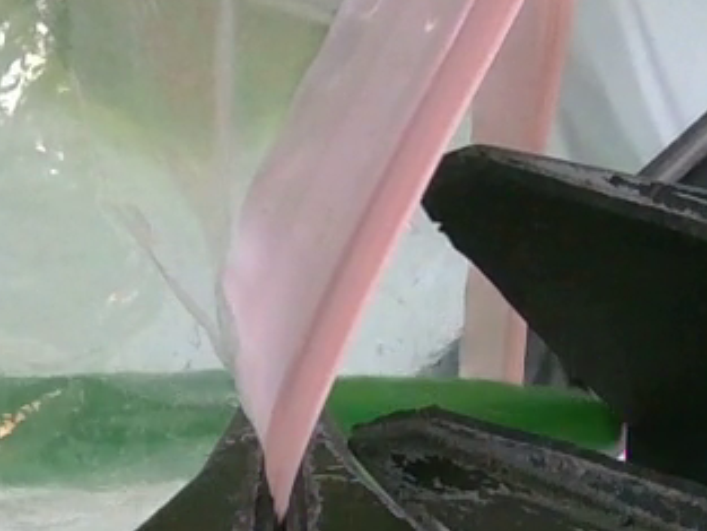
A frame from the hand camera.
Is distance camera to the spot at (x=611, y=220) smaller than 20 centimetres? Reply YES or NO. YES.
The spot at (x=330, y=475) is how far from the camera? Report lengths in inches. About 4.2 inches.
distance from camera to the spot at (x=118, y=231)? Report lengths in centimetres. Approximately 36.0 centimetres.
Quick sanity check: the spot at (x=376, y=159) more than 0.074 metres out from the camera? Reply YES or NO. YES.
